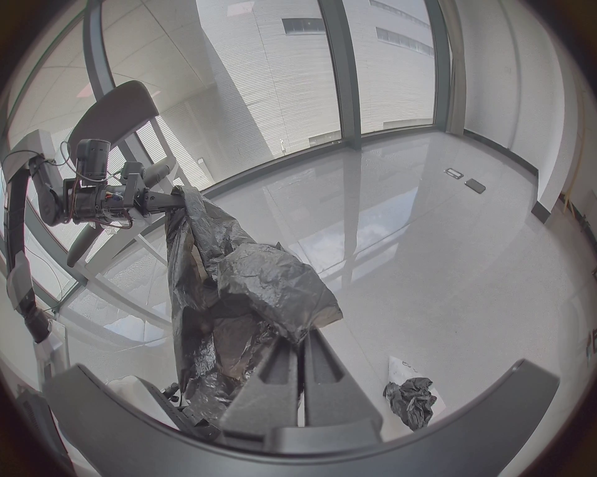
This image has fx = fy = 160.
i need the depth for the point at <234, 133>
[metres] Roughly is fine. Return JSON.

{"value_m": 0.91}

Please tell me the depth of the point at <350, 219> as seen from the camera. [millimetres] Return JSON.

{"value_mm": 657}

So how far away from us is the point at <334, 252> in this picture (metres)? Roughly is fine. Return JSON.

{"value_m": 0.56}

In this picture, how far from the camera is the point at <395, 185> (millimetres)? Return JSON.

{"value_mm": 753}

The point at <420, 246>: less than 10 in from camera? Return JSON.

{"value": false}

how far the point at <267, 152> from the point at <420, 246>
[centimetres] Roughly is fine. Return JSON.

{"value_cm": 111}

